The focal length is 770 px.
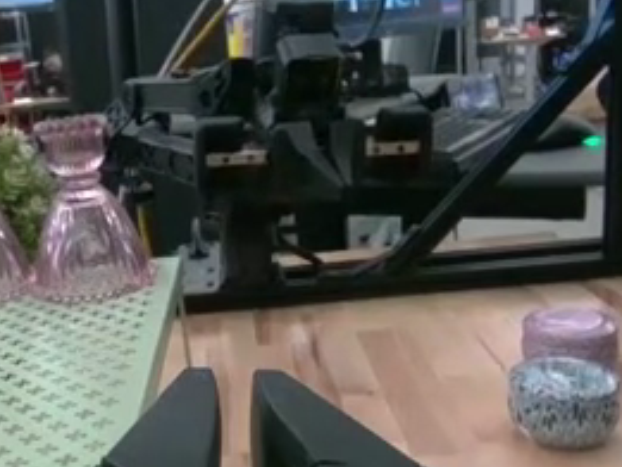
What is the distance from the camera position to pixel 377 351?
2.064ft

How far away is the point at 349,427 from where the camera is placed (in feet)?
0.28

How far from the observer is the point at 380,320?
2.281 feet

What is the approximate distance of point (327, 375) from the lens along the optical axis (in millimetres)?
591

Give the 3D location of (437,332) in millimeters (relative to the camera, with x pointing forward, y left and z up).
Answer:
(663, -100, -82)

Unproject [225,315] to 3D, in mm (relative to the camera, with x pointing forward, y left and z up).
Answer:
(710, 81, -76)

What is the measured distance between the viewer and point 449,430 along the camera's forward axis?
515 millimetres

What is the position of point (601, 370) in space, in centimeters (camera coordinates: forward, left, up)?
(49.9, -17.1, -8.3)

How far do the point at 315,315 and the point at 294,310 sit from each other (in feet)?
0.08

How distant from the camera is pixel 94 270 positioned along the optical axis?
0.36m

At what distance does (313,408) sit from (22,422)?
0.548 ft

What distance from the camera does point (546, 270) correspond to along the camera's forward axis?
772 mm

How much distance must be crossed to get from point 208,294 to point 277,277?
0.226ft

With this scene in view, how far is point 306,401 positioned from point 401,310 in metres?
0.63

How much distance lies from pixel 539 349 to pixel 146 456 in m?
0.47

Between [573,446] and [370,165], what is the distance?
0.26 meters

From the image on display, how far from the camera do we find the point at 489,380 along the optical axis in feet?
1.91

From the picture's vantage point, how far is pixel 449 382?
1.891 ft
